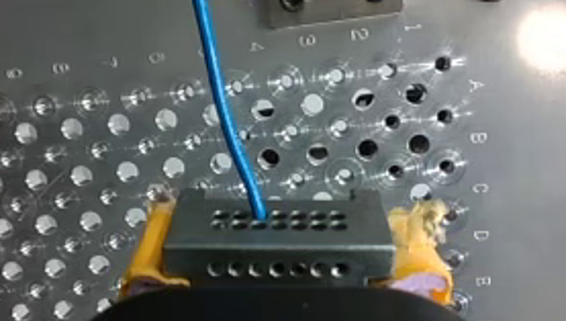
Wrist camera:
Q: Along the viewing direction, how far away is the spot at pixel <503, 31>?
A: Approximately 25.5 centimetres.
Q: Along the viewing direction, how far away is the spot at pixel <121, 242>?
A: Approximately 26.9 centimetres.
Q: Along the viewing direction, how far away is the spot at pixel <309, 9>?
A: Approximately 24.5 centimetres.
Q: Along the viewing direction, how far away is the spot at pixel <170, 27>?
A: Approximately 25.1 centimetres.
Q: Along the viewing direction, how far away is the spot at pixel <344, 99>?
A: Approximately 26.2 centimetres.
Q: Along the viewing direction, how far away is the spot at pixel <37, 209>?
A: Approximately 26.7 centimetres.
